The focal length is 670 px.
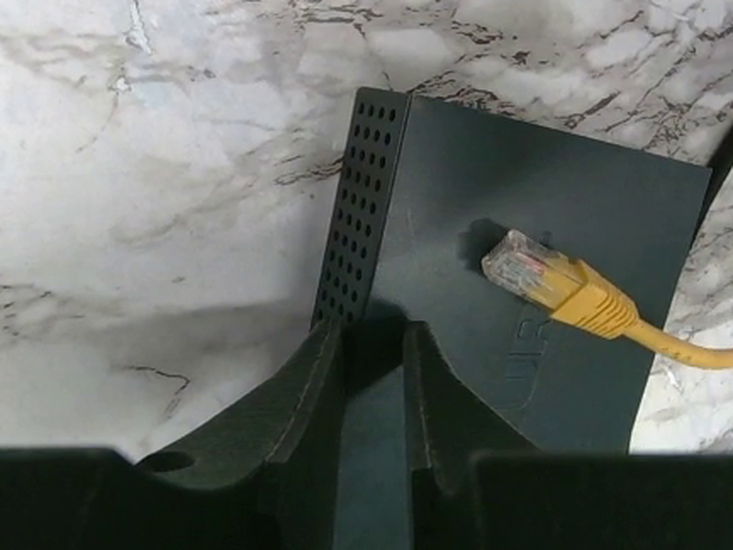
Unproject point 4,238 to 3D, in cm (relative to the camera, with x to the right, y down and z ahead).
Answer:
(-7.1, -0.7, 13.3)

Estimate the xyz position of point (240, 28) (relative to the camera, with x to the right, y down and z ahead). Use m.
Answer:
(-0.026, -0.052, 0.139)

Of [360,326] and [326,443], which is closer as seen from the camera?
[326,443]

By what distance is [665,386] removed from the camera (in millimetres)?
240

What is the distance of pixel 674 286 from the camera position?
18.6cm

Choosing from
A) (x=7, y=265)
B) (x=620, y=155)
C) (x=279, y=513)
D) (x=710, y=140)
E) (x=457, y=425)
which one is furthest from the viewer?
(x=710, y=140)

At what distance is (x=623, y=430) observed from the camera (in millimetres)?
196

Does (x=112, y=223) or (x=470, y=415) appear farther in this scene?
(x=112, y=223)

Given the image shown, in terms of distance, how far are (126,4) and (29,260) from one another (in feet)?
0.18

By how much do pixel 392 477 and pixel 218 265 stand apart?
0.212 feet

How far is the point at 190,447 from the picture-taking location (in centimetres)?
8.2

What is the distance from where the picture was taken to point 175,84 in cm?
13.7

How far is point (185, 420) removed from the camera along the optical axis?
0.16 m

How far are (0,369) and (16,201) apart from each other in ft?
0.12

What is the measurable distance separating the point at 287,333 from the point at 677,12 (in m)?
0.15

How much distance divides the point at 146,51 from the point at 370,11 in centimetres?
5.0

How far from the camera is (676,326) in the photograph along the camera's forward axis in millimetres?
233

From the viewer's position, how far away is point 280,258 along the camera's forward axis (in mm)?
159

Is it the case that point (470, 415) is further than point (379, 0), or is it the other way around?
point (379, 0)

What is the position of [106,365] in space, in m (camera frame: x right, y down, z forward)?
(-0.057, 0.020, 0.149)

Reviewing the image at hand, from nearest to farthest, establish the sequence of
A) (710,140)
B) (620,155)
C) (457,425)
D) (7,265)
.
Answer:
(457,425) < (7,265) < (620,155) < (710,140)

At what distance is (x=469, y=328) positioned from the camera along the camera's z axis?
6.21 inches
